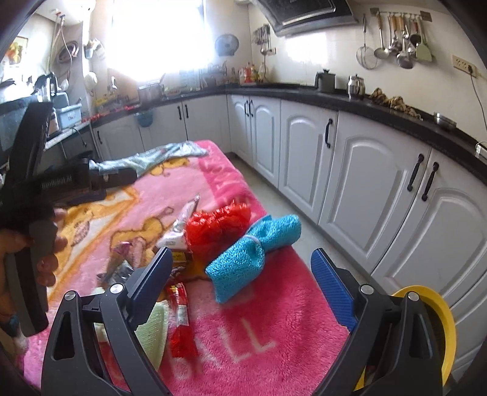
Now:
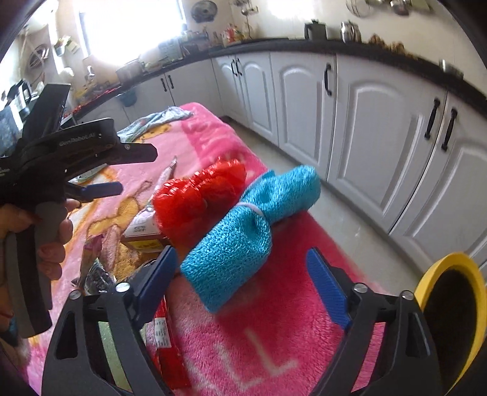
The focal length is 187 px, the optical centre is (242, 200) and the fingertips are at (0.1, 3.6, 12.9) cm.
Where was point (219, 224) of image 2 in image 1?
[232, 247]
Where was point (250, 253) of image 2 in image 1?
[250, 266]
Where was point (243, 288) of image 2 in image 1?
[243, 290]
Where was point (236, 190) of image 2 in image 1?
[243, 226]
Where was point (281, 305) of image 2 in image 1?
[267, 304]
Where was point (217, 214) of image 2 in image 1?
[228, 241]
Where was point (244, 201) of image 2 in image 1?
[249, 234]
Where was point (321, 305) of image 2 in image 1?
[294, 305]
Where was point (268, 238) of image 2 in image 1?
[262, 259]
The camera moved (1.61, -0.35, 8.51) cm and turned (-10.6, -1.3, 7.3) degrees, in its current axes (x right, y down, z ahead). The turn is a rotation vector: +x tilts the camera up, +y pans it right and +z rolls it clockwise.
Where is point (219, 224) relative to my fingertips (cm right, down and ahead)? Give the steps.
Match in image 1: (232, 247)
Lens distortion: small
Without the rotation = (232, 247) rotated by (10.6, 1.3, -7.3) degrees = (240, 212)
Shift in x = 240 − 219 = 21 px
Pixels from centre = 240 − 242 = -2 px
Depth = (focal length × move right − pixels from centre × move ahead) / shift = (187 × 1.61 − (-2) × 8.51) / 21 = (301.07 − (-17.02)) / 21 = 318.09 / 21 = 15.1 cm
Right of the camera = (x − centre x) × depth / focal length = (219 − 242) × 15.1 / 187 = -1.9 cm
Down from the camera = (y − centre y) × depth / focal length = (224 − 200) × 15.1 / 187 = 1.9 cm
From the fingertips = (right, down, depth) − fingertips = (-1.9, 1.9, 15.1) − (0.1, 3.6, 12.9) = (-2.0, -1.7, 2.2) cm
If I closed now, would that point be between the fingertips? no
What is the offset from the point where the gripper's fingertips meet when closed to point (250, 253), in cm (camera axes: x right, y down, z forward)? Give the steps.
Match in image 1: (250, 266)
Lens distortion: small
Without the rotation = (250, 266) rotated by (10.6, 1.3, -7.3) degrees = (260, 228)
Shift in y = 228 − 253 = -25 px
Pixels from centre = 228 − 200 = 28 px
Depth = (focal length × move down − pixels from centre × move ahead) / shift = (187 × (-0.35) − 28 × 8.51) / (-25) = (-65.45 − 238.28) / (-25) = -303.73 / (-25) = 12.1 cm
Right of the camera = (x − centre x) × depth / focal length = (250 − 242) × 12.1 / 187 = 0.5 cm
Down from the camera = (y − centre y) × depth / focal length = (253 − 200) × 12.1 / 187 = 3.4 cm
From the fingertips = (right, down, depth) − fingertips = (0.5, 3.4, 12.1) − (0.1, 3.6, 12.9) = (0.4, -0.2, -0.8) cm
If I closed now, would that point be between the fingertips? yes
